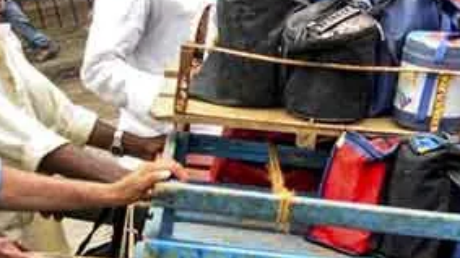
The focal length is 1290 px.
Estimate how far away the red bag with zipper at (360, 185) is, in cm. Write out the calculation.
Endpoints: (366, 135), (337, 251)
Real span ≈ 30.3 cm
Apparent span = √((366 - 337)² + (251 - 135)²) = 120 px
Depth = focal length × real span / apparent span = 1290 × 30.3 / 120 = 325.7 cm
